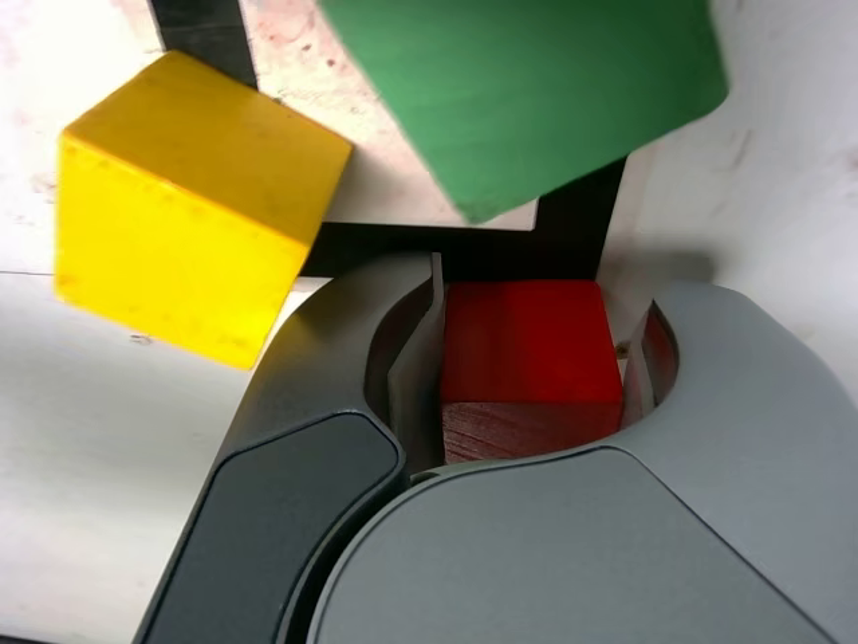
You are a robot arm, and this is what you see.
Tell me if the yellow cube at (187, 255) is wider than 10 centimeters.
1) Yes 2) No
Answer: 2
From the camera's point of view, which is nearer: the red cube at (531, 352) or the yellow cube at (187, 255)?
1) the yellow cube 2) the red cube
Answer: 1
